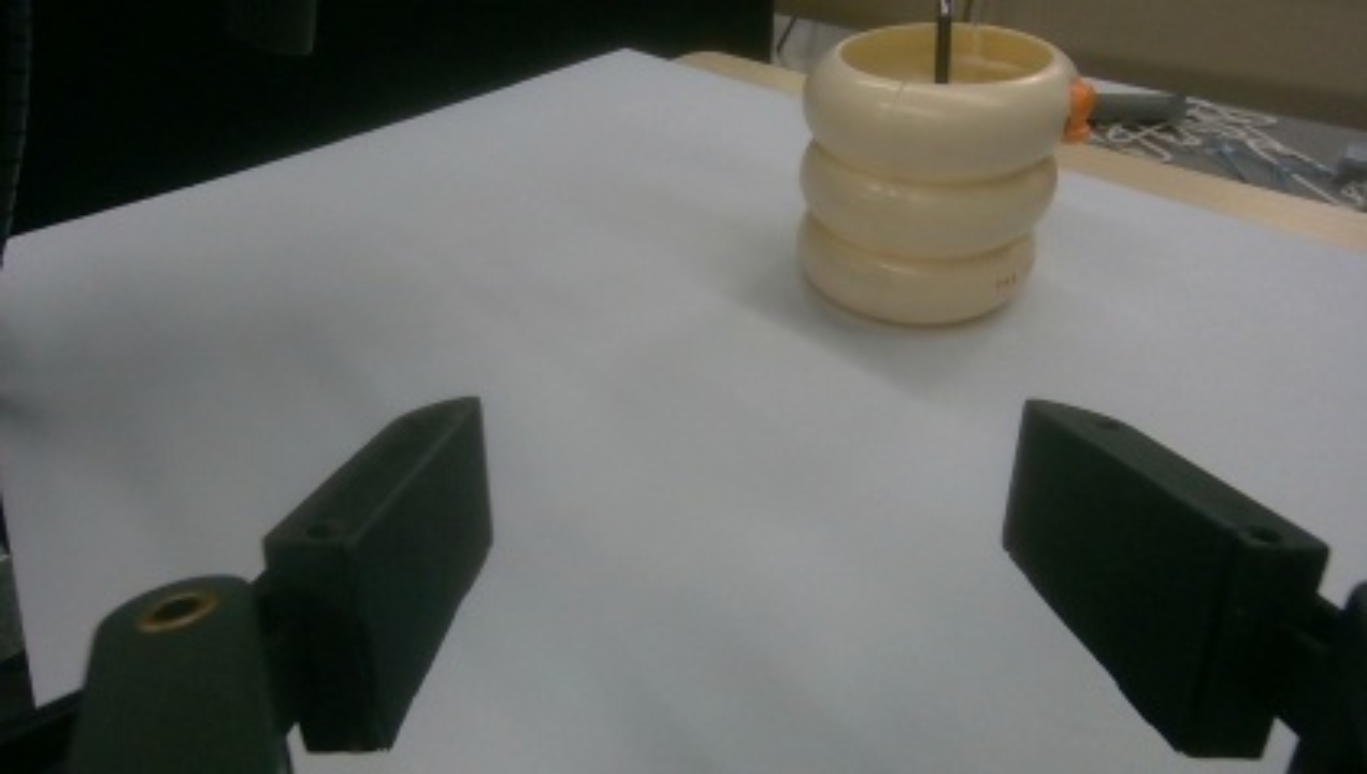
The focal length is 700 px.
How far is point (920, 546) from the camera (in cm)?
21.6
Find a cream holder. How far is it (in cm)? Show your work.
Pixel: (926, 162)
Endpoints: (805, 172), (1057, 178)
Size in pixels = sqrt((1057 - 805)^2 + (178 - 172)^2) = 252 px
Real size: about 9.4 cm
Distance from the camera = focal length * real size / size in pixels = 700 * 9.4 / 252 = 26.1 cm
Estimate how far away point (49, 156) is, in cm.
49.5
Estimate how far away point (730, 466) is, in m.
0.25
